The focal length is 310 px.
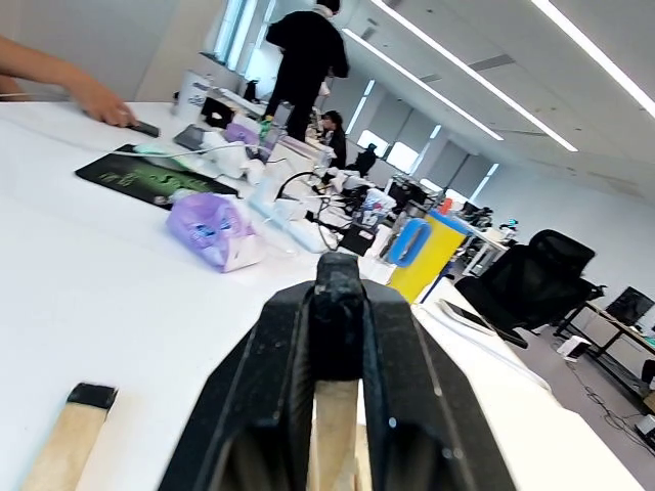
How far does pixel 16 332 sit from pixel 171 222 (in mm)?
244

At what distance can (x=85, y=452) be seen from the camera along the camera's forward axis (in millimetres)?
176

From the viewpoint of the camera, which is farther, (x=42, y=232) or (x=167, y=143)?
(x=167, y=143)

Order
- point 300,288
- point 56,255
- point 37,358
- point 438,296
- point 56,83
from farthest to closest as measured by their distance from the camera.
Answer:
1. point 438,296
2. point 56,83
3. point 56,255
4. point 37,358
5. point 300,288

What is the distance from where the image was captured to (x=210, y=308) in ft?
1.141

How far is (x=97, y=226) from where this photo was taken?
14.52 inches

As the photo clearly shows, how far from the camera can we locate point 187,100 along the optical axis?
106.8 cm

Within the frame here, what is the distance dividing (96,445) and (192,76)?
1.189 metres

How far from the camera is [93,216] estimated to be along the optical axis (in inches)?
15.02

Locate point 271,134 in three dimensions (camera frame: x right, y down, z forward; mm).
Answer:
(-201, -431, 1004)

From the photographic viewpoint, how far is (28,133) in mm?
468

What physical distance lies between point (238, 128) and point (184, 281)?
0.961m

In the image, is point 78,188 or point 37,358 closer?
point 37,358

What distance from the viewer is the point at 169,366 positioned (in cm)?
26.2

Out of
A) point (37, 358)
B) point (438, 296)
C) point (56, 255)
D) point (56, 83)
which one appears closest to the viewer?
point (37, 358)

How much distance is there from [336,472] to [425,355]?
60 mm

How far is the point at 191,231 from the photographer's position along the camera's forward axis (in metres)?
0.428

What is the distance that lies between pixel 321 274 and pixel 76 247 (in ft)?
1.162

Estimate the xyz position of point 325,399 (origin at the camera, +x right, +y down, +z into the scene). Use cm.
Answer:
(-0.2, 3.6, 8.5)

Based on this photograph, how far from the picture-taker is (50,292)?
0.264 m

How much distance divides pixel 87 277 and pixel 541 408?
0.726 meters

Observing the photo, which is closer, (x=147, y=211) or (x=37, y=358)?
(x=37, y=358)

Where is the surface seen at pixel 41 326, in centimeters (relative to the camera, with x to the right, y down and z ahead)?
(-22.3, 4.6, 23.5)
